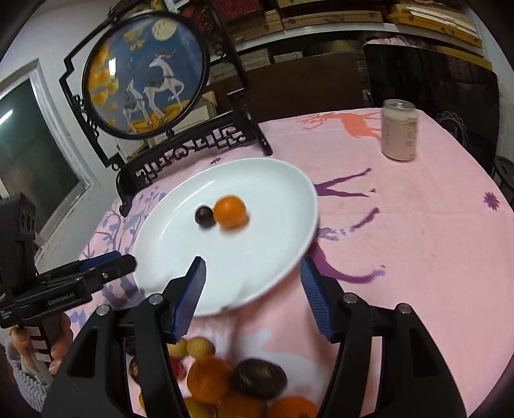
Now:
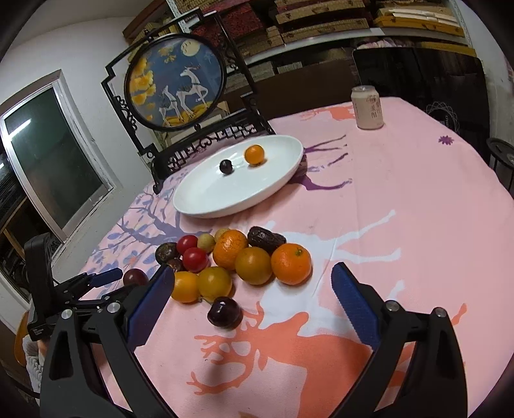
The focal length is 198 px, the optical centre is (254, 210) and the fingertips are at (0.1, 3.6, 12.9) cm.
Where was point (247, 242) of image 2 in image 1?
[231, 383]
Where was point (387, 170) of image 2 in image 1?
[431, 252]
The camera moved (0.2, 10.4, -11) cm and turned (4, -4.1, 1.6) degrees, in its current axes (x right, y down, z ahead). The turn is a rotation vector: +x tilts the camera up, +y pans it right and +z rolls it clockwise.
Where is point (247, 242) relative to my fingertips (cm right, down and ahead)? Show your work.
Match in image 1: (231, 383)
Lens distortion: too large to triangulate
Depth by eye ≈ 20.5 cm
Right of the camera = (x − centre x) × depth / focal length = (247 − 254) × 20.5 / 198 = -0.7 cm
Down from the camera = (y − centre y) × depth / focal length = (242 − 210) × 20.5 / 198 = 3.3 cm
From the fingertips = (right, down, depth) − fingertips = (-0.7, 3.3, 20.5) − (0.1, 3.6, 12.9) = (-0.8, -0.3, 7.6) cm
Between the fingers? no
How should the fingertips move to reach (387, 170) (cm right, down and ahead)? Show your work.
Match in image 1: (431, 252)
Lens distortion: too large to triangulate
Depth by eye ≈ 23.2 cm
Right of the camera ≈ 18.9 cm
Down from the camera ≈ -5.7 cm
From the fingertips = (right, down, depth) − fingertips = (18.9, -5.7, 23.2) − (0.1, 3.6, 12.9) = (18.8, -9.3, 10.3) cm
Between the fingers? no
